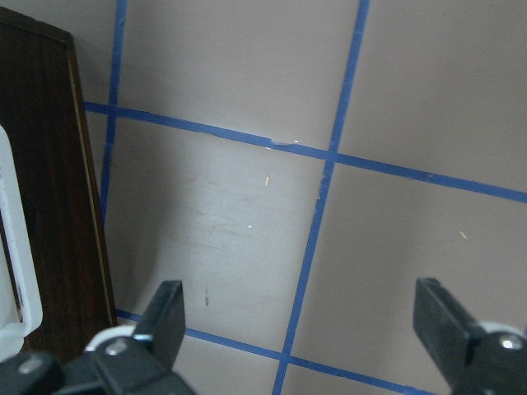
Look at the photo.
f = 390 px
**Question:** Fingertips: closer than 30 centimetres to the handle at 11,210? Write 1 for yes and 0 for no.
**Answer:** 1

